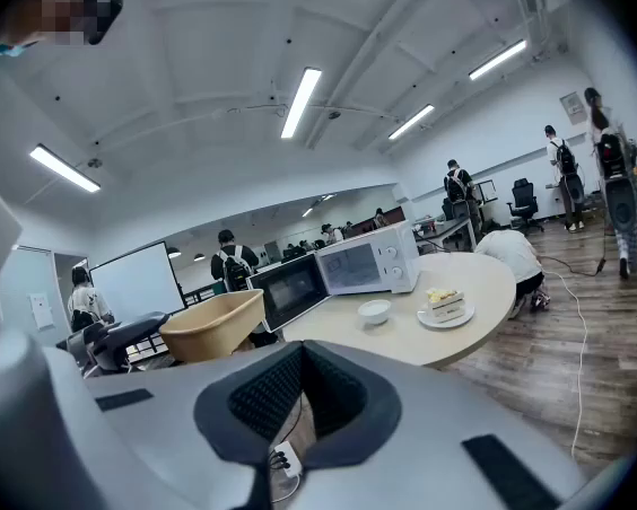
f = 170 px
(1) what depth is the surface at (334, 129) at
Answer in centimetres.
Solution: 330.6 cm
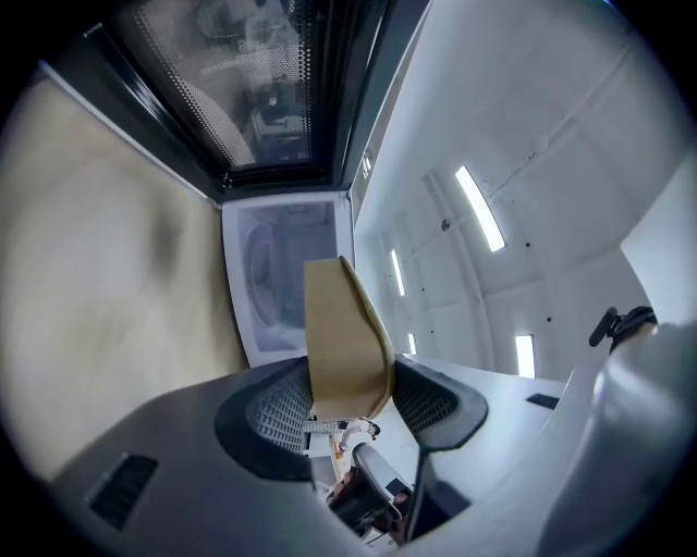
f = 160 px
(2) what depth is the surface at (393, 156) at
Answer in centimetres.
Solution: 255.0 cm
